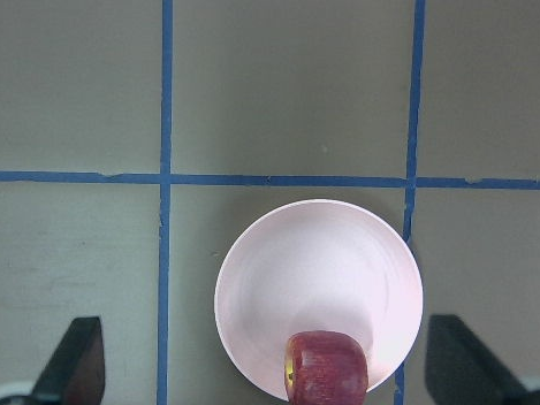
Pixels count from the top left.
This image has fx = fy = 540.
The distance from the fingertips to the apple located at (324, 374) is 33.0 cm.
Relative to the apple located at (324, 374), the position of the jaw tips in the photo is higher.
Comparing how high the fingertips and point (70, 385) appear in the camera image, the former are higher.
